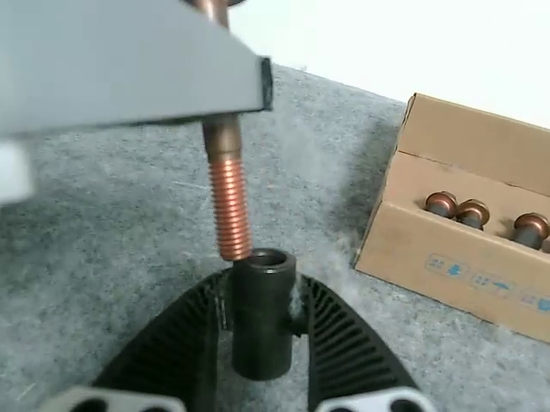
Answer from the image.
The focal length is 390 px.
nearer the camera, point (501, 94) or point (141, 398): Point (141, 398)
front-most of point (504, 187), the sleeve at (261, 330): The sleeve at (261, 330)
point (370, 174) depth (from camera): 11.7 inches
measured depth of point (108, 373): 3.1 inches
point (235, 398) camera range: 6.3 inches
depth to point (153, 93): 2.7 inches
point (235, 398) / the sleeve at (261, 330) distance: 2.8 inches
Euclidean point (141, 398)–point (108, 373): 0.5 inches
